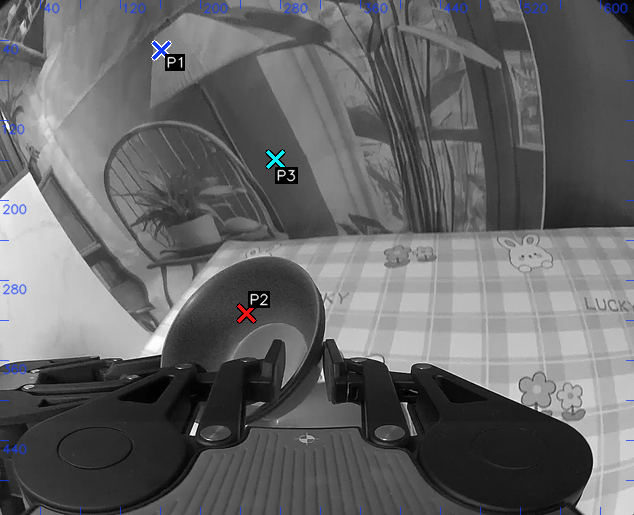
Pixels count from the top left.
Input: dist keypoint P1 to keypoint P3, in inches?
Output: 11.3
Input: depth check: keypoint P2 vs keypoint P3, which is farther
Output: keypoint P3
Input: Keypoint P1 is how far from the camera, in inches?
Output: 13.4
